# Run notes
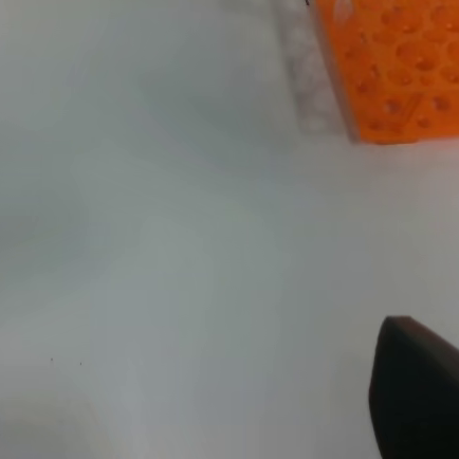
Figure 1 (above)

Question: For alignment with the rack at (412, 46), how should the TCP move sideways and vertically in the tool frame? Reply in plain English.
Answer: 17.5 cm to the right and 0.1 cm up to line up with the rack at (412, 46).

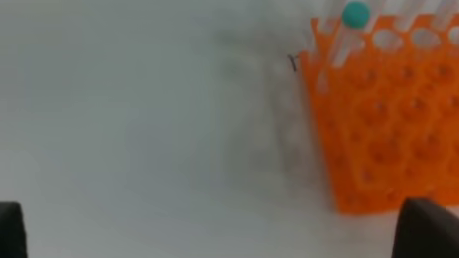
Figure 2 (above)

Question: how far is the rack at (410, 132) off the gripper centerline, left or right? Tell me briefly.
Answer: That's 17.2 cm to the right.

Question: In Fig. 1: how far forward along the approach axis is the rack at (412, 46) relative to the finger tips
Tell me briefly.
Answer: It's 36.2 cm.

